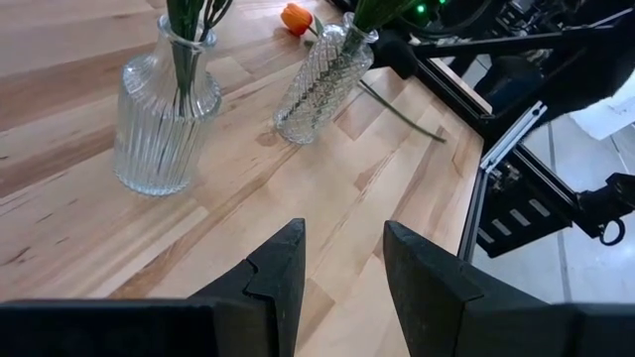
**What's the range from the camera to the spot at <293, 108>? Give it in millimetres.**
325 millimetres

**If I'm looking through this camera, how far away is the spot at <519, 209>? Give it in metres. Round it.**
0.65 metres

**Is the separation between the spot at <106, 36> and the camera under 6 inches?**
no

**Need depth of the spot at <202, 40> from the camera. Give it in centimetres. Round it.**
17 centimetres

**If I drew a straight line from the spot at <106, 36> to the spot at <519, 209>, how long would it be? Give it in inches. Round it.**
29 inches

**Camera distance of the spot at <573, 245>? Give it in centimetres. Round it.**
256 centimetres

